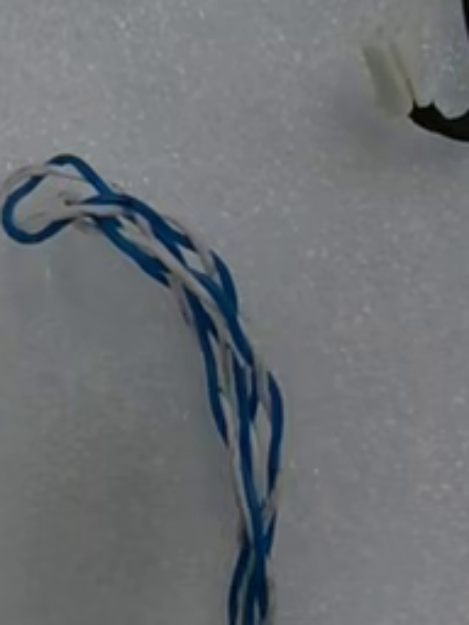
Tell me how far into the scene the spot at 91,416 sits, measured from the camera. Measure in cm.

11.4 centimeters

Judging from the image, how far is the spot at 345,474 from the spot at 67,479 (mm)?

33 millimeters

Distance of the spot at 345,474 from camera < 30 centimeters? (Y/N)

Y

